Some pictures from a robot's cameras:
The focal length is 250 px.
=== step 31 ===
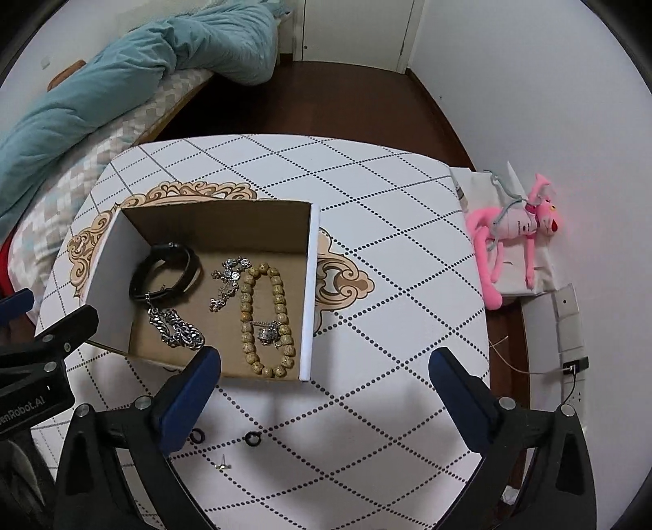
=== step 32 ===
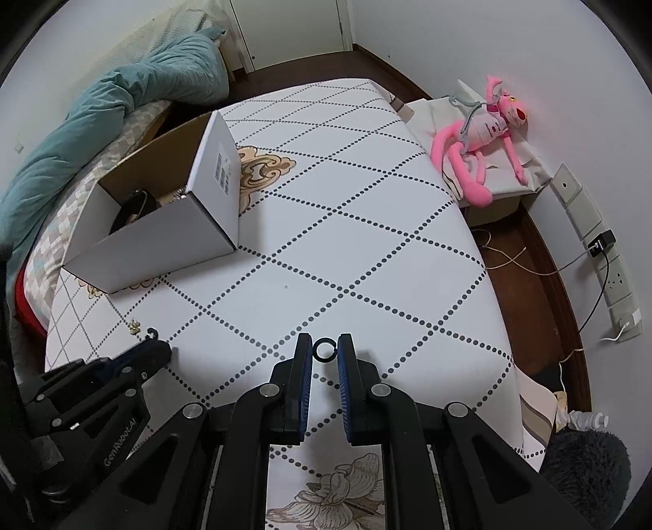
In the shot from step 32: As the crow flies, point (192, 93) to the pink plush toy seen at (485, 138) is 1063 millimeters.
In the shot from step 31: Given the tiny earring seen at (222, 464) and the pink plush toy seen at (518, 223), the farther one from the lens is the pink plush toy.
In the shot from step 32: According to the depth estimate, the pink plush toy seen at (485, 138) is 491 millimeters from the camera.
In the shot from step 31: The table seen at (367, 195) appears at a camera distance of 273 millimeters.
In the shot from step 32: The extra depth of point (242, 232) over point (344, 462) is 80 millimeters.
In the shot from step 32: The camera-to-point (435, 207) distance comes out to 180 millimeters.
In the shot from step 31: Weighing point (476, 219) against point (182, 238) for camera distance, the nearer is point (182, 238).
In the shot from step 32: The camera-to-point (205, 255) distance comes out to 185 millimeters.
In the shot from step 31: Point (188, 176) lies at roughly 271 millimeters from the camera.
